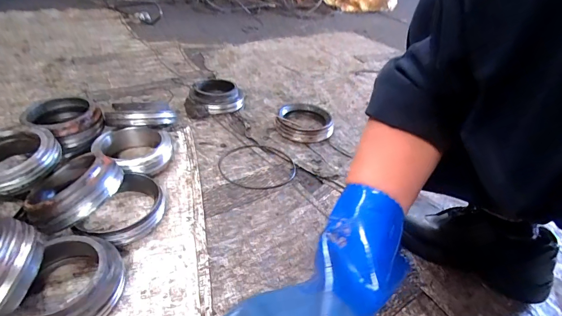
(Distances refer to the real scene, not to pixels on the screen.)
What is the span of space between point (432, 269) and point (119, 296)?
498 millimetres

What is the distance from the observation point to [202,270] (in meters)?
0.52

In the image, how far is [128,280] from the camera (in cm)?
50.6

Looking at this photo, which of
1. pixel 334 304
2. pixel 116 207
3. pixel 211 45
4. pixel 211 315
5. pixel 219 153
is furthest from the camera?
pixel 211 45

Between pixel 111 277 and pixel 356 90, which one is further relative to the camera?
pixel 356 90

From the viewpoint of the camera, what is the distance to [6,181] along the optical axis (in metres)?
0.54

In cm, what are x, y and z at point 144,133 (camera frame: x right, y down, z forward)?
(-31.1, -5.6, 75.8)

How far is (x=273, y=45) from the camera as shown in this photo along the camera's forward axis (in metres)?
1.39

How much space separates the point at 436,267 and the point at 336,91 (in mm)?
669

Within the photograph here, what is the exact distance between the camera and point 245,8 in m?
1.85

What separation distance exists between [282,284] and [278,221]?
5.08 inches

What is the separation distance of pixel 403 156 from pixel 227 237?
1.197ft

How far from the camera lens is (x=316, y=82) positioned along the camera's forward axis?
45.19 inches

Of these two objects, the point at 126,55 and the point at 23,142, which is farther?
the point at 126,55

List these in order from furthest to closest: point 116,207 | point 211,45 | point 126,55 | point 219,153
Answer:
1. point 211,45
2. point 126,55
3. point 219,153
4. point 116,207

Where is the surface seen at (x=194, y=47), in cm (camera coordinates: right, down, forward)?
(-34.7, -44.0, 133.2)

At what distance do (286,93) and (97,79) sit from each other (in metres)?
0.60

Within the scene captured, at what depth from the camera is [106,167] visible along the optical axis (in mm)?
574

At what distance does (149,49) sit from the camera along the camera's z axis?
1.29m

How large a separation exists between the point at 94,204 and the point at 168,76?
64.6 cm

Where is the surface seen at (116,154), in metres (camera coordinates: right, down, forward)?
(-0.372, -0.009, 0.754)

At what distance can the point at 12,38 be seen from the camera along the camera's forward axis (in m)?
1.33
